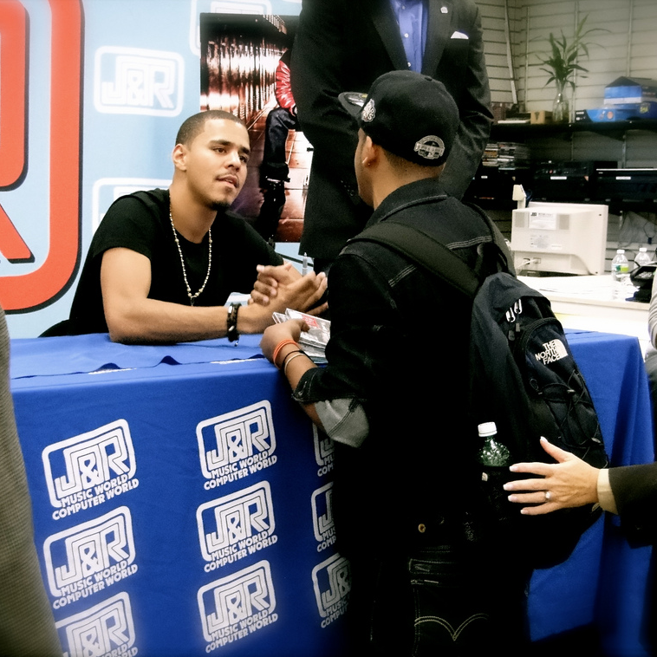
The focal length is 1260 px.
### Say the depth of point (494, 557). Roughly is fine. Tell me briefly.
That's 2.0 metres.

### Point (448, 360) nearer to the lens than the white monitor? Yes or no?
yes

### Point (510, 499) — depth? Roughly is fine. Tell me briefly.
Depth: 1.9 metres.

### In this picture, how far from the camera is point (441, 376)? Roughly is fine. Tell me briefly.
Roughly 2.0 metres from the viewpoint.

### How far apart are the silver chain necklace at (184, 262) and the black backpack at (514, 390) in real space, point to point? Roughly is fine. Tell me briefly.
1.0 metres or so.

